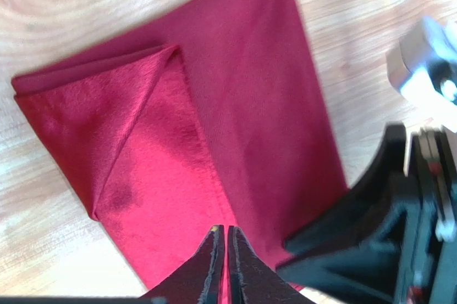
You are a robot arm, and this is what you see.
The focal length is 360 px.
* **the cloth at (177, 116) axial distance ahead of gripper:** 8.8 cm
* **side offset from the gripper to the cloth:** left 3.0 cm
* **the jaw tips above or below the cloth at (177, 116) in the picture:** below
